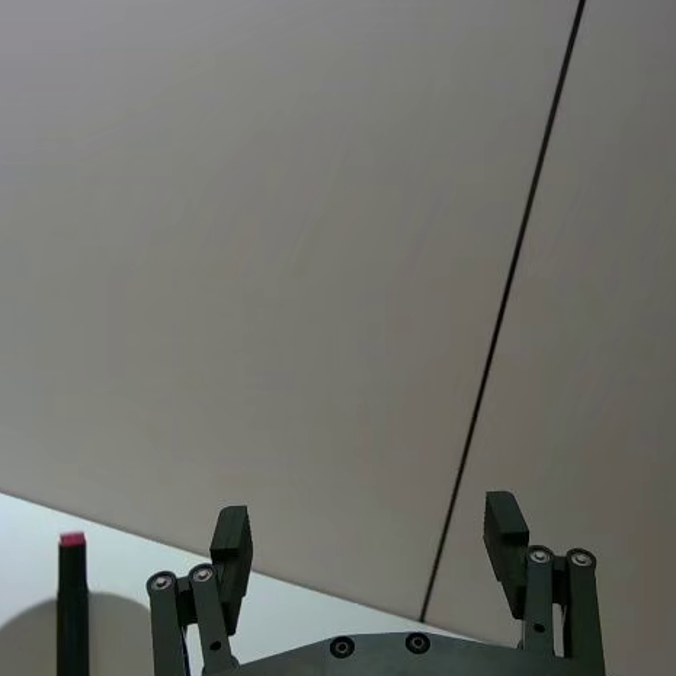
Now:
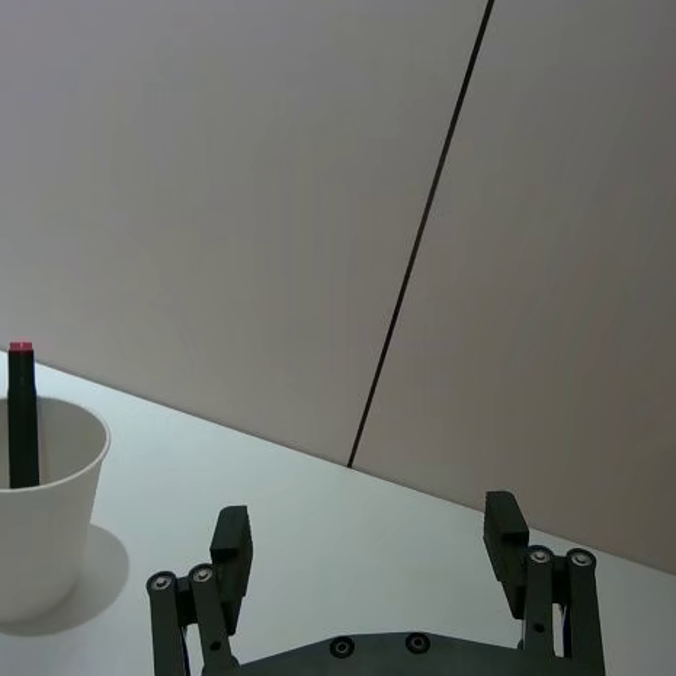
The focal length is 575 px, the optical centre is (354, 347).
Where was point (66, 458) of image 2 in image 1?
out of view
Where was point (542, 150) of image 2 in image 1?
[658, 300]
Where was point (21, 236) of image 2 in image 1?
[82, 414]
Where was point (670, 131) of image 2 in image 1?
out of view
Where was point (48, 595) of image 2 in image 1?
out of view
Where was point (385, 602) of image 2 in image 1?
out of view
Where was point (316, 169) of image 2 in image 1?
[399, 333]
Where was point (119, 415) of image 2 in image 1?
hidden
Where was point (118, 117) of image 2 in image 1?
[185, 291]
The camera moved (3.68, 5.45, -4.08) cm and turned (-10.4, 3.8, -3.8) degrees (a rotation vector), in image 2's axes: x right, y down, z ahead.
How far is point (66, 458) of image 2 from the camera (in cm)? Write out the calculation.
In image 1: out of view, so can't triangulate
Depth ≈ 34.5 cm
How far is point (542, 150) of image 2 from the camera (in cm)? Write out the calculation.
In image 1: (658, 300)
Lens distortion: small
Without the rotation = (658, 300) rotated by (10.4, -3.8, 3.8) degrees = (624, 215)
Parallax in x = 624 - 542 = 82 px
Pixels from centre = 624 - 354 = 270 px
Depth = (focal length * move right - pixels from centre * move ahead) / parallax = (575 * 3.68 - 270 * (-4.08)) / 82 = (2116 - (-1101.6)) / 82 = 3217.6 / 82 = 39.2 cm
